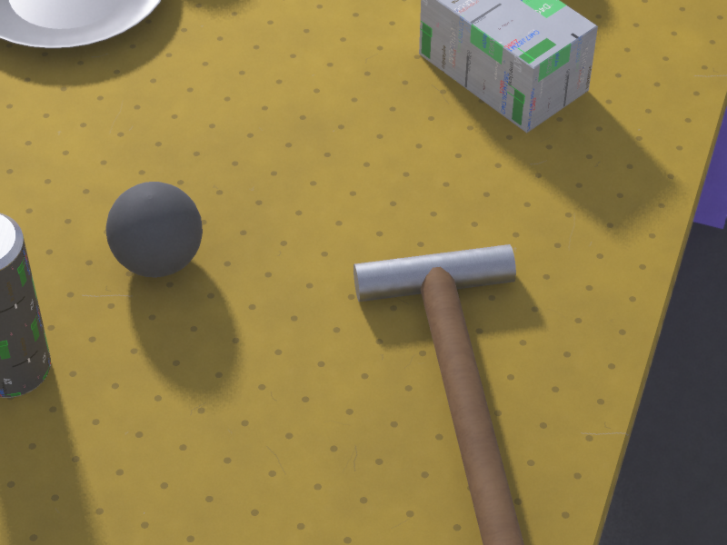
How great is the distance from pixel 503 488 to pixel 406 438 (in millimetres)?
83

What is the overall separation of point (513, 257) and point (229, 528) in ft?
0.911

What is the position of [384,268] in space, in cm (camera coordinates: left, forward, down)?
(-1.5, 118.0, -0.3)

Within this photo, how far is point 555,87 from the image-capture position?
1.290 m

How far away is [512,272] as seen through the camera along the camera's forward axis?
1189 millimetres

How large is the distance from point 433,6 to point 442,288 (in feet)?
0.828

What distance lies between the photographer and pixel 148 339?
1174mm

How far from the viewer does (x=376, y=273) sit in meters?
1.178

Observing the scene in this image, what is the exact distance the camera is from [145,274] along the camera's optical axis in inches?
46.58

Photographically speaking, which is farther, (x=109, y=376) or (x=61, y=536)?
(x=109, y=376)

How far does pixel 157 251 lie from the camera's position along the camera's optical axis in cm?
116.4

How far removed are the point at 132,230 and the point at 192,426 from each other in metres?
0.141

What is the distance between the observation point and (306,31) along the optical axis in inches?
54.12

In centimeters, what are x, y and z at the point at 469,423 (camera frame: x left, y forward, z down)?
(-6.8, 109.9, 9.7)

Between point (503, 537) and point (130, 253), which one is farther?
point (130, 253)

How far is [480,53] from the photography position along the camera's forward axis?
4.236 feet

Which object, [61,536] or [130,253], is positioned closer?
[61,536]
